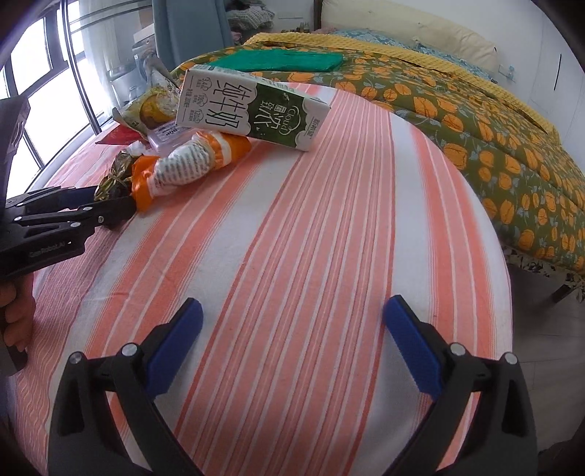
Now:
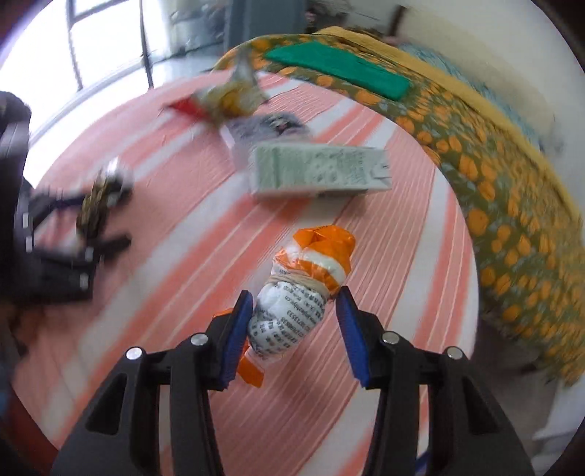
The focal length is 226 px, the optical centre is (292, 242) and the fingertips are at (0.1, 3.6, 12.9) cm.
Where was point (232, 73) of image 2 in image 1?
[149, 84]
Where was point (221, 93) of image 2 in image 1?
[139, 104]
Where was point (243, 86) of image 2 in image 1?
[161, 91]
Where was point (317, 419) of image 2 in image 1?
[341, 405]
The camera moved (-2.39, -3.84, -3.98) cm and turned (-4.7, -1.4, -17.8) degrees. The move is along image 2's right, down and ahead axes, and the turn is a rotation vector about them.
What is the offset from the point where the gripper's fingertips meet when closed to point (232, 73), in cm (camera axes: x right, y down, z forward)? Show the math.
Match in image 1: (149, 84)
Lens distortion: too large to triangulate
Depth ≈ 18.0 cm
Right of the camera ≈ -6.3 cm
Down from the camera ≈ -17.6 cm
From the fingertips = (right, down, depth) − fingertips = (-6.3, -17.6, 18.0) − (0.1, 3.6, 12.9) = (-6.4, -21.2, 5.1) cm
Is that point where the fingertips would close? no
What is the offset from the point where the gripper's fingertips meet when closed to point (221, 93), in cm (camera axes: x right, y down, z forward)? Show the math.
Match in image 1: (139, 104)
Lens distortion: too large to triangulate
Depth ≈ 17.9 cm
Right of the camera ≈ -7.1 cm
Down from the camera ≈ -14.7 cm
From the fingertips = (right, down, depth) − fingertips = (-7.1, -14.7, 17.9) − (0.1, 3.6, 12.9) = (-7.2, -18.3, 5.0) cm
Is that point where the fingertips would close? no
